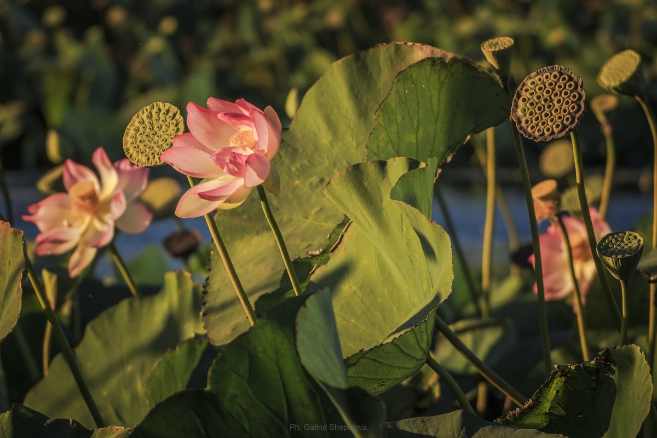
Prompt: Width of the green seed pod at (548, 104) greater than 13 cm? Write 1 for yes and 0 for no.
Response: 0

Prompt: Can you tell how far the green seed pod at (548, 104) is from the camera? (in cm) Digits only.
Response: 116

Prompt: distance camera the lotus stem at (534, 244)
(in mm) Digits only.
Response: 1263

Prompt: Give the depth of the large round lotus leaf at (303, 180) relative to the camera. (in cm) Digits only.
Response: 147

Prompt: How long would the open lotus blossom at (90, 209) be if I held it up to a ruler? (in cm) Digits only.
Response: 22

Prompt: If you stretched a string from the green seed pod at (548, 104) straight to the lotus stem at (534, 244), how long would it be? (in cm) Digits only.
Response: 19

